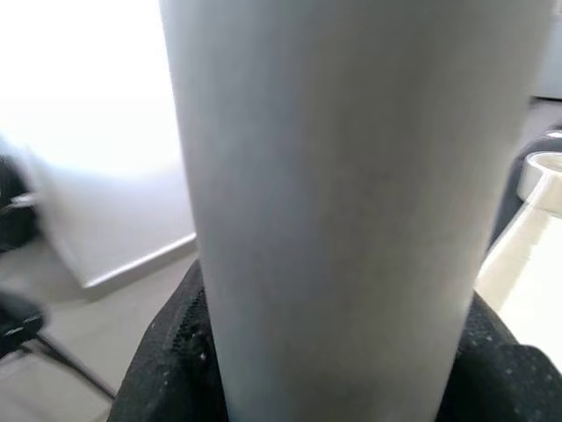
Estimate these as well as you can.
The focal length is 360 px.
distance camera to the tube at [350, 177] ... 0.05 m
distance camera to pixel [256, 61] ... 0.05 m
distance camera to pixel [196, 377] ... 0.06 m
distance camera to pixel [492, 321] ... 0.07 m
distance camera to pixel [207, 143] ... 0.06 m
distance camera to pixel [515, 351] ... 0.06 m
